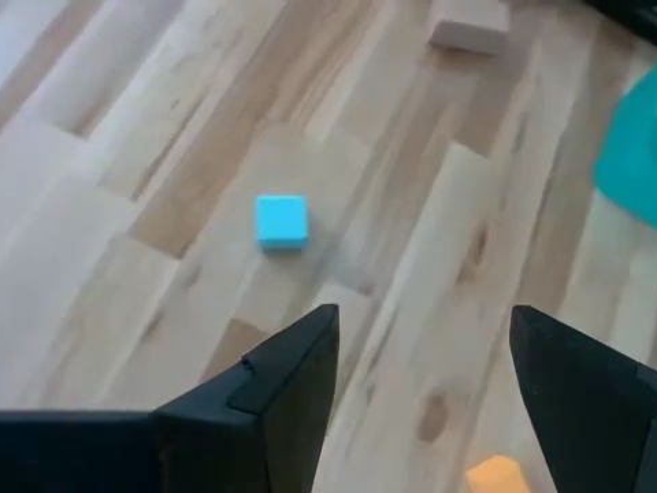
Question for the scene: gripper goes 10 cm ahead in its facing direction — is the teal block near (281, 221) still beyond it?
Yes
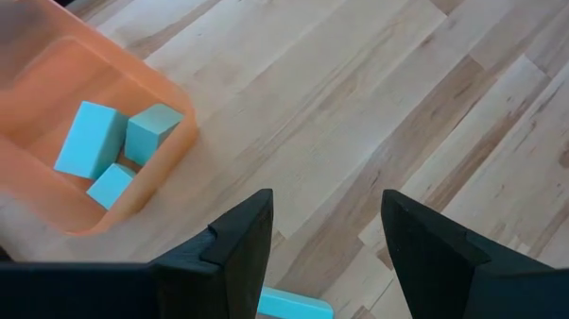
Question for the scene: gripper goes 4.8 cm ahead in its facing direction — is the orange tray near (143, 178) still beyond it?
Yes
